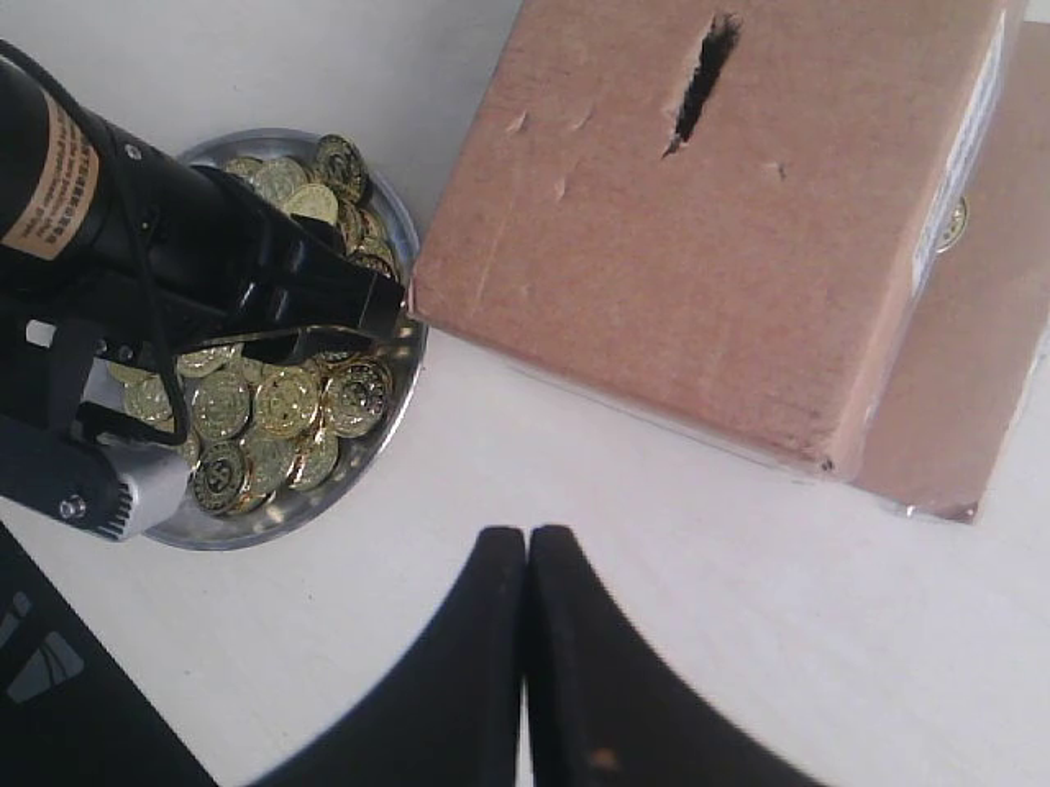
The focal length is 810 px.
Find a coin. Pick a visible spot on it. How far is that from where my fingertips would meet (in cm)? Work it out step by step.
Where the fingertips would meet: pixel (532, 588), depth: about 12.0 cm
Coin: pixel (223, 394), depth: about 39.3 cm
Ahead = object depth - fingertip depth = 39.3 - 12.0 = 27.3 cm
Right of the fingertips: about -14.6 cm
Down from the fingertips: about -1.8 cm
Straight-line distance = sqrt(ahead^2 + right^2 + down^2) = sqrt(27.3^2 + (-14.6)^2 + (-1.8)^2) = 31.0 cm
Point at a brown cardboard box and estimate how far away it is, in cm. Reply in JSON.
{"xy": [724, 282], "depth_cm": 22.5}
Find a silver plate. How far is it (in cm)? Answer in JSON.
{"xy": [191, 528], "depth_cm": 38.5}
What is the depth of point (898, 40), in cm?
22.5
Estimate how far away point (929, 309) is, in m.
0.30
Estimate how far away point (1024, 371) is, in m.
0.29
